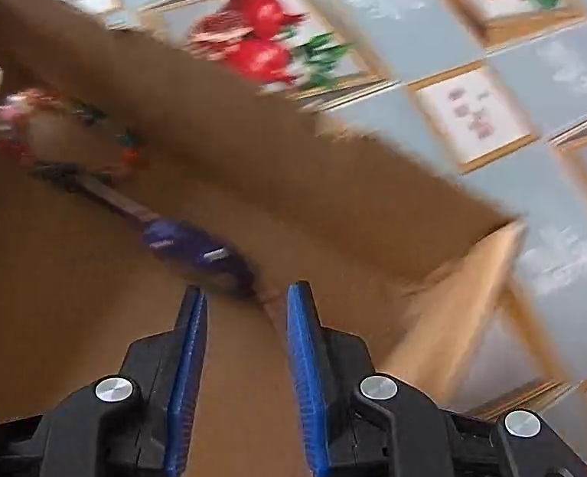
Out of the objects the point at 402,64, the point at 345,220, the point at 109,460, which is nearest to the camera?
the point at 109,460

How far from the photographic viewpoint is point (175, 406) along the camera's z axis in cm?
8.0

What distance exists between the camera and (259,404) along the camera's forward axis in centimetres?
19.8

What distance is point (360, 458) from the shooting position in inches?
2.74

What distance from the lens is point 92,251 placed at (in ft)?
0.705

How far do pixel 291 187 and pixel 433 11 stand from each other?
170 mm

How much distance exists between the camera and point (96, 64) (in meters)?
0.190

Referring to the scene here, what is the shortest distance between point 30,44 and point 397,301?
0.226m

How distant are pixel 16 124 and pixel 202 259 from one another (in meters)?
0.118

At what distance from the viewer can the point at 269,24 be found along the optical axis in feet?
0.853

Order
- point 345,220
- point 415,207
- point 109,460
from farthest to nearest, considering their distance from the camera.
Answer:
point 345,220, point 415,207, point 109,460

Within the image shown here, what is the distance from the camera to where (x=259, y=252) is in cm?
21.6

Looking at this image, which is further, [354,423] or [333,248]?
[333,248]

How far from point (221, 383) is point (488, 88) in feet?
0.711

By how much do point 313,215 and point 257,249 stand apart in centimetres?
3.2

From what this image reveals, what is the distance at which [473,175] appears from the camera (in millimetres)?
234

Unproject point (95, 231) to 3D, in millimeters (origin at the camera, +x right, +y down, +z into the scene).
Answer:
(-98, -2, 218)

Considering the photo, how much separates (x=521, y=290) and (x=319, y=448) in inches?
7.06

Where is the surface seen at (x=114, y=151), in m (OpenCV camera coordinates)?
(-0.088, -0.042, 0.217)

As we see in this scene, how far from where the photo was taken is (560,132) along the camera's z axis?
0.243 metres

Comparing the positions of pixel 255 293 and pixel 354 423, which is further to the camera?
pixel 255 293

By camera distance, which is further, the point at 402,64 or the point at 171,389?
the point at 402,64

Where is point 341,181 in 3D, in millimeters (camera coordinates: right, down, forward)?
(18, -21, 172)
